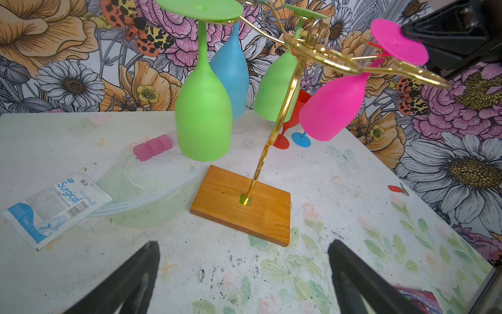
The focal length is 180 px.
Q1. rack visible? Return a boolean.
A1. True

